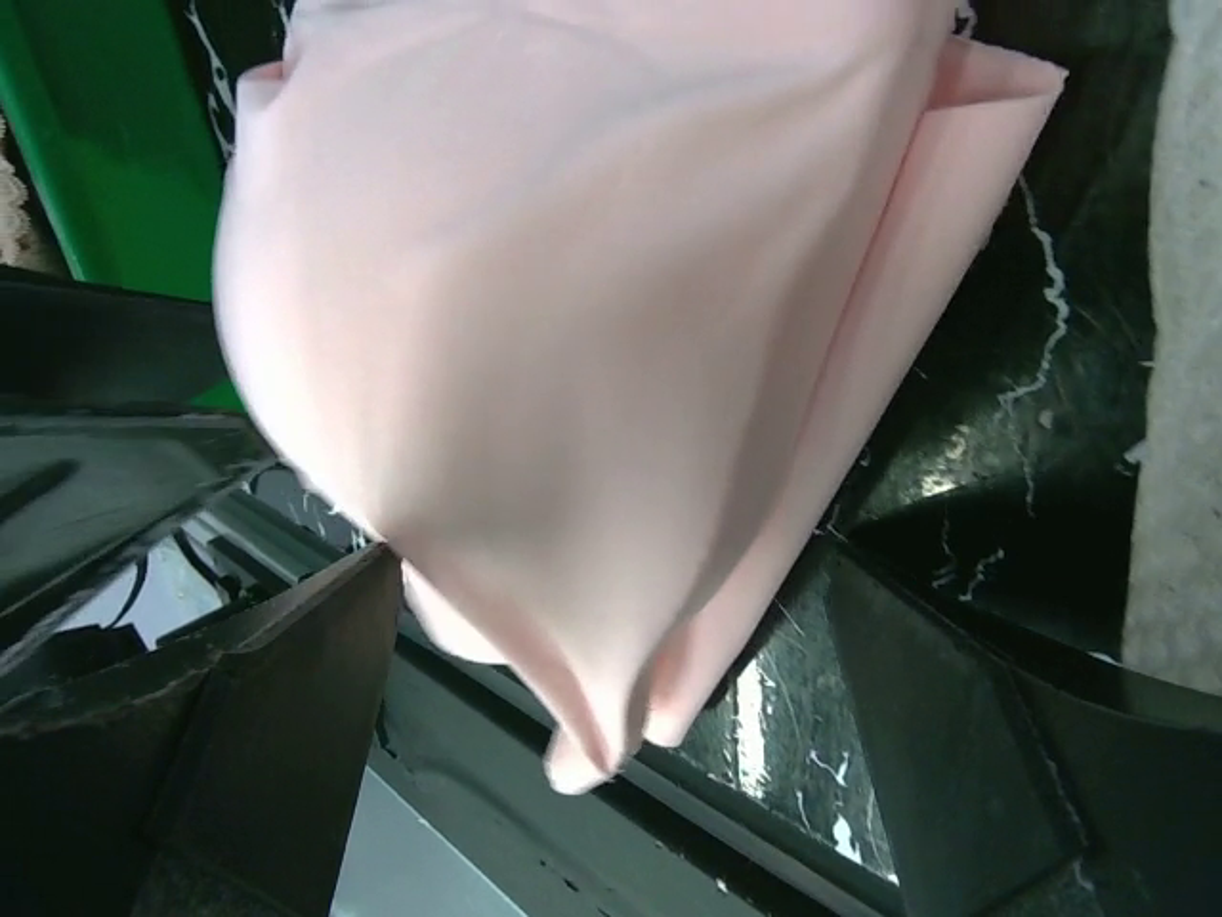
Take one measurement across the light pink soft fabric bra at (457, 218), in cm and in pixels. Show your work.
Actual size: about 12.9 cm
Edge pixels: (241, 90), (855, 454)
Size in the image = sqrt((855 - 241)^2 + (454 - 90)^2) = 714 px
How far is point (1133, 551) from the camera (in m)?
0.11
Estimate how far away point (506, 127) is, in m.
0.11
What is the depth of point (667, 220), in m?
0.10
